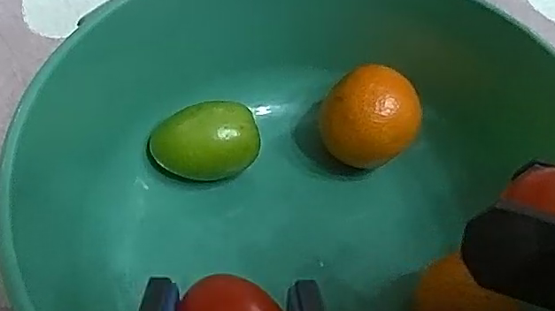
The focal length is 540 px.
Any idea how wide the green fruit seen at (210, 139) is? 4.5 centimetres.
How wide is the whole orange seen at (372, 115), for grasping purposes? 4.6 centimetres.
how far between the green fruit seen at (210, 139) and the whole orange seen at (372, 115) 6.6 centimetres.
